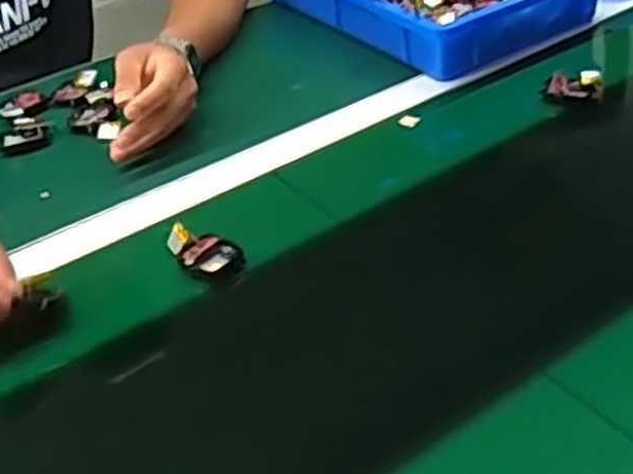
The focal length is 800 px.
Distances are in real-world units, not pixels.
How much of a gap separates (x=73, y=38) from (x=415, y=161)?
0.52 meters

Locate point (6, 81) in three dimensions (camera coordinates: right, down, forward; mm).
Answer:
(-368, -185, 972)

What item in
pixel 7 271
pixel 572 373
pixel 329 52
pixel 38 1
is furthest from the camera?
pixel 38 1

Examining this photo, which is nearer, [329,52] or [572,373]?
[572,373]

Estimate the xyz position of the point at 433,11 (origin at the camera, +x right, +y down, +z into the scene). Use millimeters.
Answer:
(116, -222, 792)

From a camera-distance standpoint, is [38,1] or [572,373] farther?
[38,1]

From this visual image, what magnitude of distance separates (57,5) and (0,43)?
0.268ft

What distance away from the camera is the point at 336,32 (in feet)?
2.96

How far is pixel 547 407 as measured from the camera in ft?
1.53

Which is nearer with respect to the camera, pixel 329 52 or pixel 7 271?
pixel 7 271

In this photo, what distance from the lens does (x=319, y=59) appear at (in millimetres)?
857

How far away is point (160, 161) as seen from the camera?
71.8 cm

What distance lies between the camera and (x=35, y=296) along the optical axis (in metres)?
0.55

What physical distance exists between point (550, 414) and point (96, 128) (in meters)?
0.50

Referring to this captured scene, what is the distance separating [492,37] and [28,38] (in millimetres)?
544

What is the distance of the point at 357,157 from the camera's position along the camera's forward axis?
0.70m

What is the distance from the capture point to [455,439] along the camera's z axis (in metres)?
0.47

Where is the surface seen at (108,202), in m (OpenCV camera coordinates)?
(-0.174, -0.029, 0.680)

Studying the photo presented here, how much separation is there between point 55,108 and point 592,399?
0.59m

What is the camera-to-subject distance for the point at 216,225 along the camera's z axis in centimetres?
62.6

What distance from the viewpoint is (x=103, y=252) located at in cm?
60.1

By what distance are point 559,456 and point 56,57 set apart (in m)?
0.79

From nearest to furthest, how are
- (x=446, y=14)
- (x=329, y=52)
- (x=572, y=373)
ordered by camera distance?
(x=572, y=373), (x=446, y=14), (x=329, y=52)
